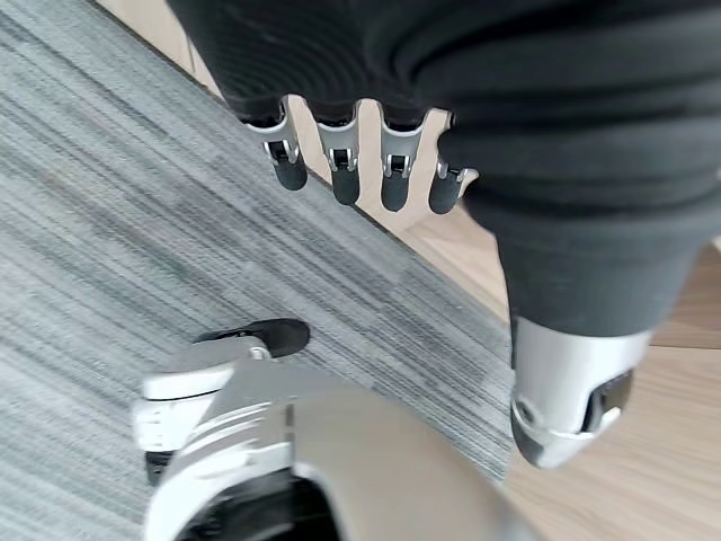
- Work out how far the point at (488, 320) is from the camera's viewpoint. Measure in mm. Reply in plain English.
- Its depth is about 764 millimeters.
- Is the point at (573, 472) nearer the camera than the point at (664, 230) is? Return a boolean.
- false
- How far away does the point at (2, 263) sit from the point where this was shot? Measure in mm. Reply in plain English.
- It's about 484 millimeters away.
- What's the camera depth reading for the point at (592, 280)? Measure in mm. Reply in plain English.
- The depth is 63 millimeters.
